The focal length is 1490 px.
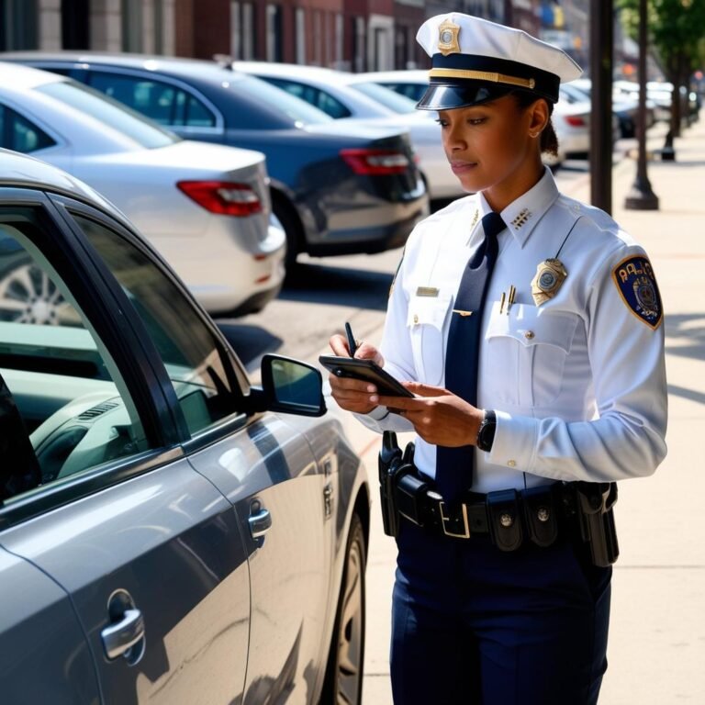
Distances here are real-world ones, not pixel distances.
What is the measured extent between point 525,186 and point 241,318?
8.06 metres

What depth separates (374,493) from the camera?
648 centimetres

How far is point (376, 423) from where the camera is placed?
2.73 metres

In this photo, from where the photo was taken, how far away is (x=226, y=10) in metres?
34.3

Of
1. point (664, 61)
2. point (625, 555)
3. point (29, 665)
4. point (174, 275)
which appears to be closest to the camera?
point (29, 665)

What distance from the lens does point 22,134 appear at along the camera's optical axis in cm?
808

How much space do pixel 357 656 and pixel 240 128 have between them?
7.75 m

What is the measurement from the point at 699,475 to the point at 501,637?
4.18 m

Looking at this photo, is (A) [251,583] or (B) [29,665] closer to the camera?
(B) [29,665]

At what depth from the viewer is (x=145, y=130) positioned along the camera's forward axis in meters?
8.88

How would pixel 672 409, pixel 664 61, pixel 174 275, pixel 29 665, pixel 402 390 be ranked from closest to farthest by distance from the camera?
pixel 29 665 < pixel 402 390 < pixel 174 275 < pixel 672 409 < pixel 664 61

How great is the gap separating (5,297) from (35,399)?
494cm

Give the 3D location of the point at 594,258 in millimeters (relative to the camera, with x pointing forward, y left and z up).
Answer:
(2439, -395, 154)

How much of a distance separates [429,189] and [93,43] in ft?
41.9

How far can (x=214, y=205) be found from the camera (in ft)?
27.6

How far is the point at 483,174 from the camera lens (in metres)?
2.53

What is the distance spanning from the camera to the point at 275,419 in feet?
10.8

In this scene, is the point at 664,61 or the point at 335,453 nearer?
the point at 335,453

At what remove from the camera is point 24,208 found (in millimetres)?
2340

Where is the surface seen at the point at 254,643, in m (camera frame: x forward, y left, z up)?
(2.62, 0.17, -0.51)

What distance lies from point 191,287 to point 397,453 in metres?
5.79

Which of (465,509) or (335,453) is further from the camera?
(335,453)

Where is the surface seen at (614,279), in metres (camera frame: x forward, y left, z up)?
(2.41, -0.42, 0.12)
